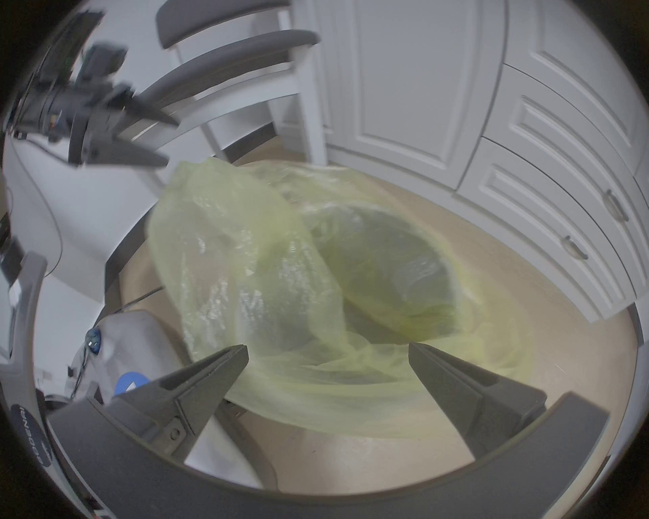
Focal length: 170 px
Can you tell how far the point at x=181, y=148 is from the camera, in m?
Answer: around 0.582 m
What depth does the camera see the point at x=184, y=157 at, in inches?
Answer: around 24.3 in
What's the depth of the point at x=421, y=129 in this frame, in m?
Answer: around 0.357 m
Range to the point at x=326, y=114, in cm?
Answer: around 49.3 cm
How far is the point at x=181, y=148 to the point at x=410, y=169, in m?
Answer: around 0.966 m
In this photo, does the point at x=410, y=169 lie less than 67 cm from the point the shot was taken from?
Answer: yes
